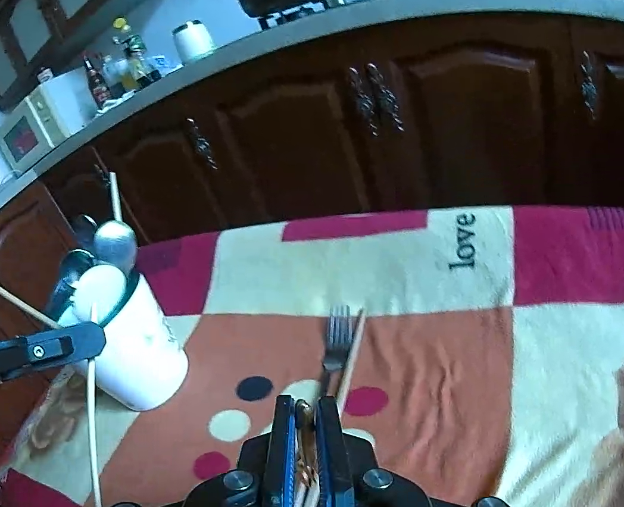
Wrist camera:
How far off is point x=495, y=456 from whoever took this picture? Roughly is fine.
Approximately 19 cm.
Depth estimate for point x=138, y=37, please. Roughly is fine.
Approximately 90 cm.
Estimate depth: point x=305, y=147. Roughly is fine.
Approximately 77 cm.
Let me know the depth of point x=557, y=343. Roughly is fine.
Approximately 24 cm.
